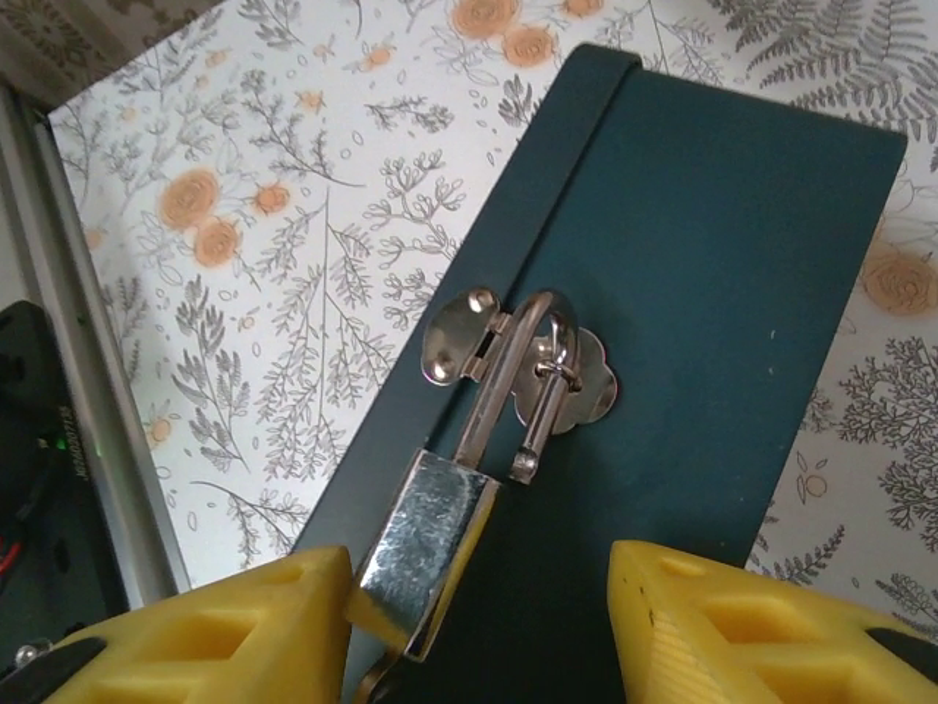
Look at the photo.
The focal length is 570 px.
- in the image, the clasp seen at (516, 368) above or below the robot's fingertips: above
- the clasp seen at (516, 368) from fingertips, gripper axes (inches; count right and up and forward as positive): +0, +1, +1
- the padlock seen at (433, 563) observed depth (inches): 3
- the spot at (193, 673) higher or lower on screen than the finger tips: lower
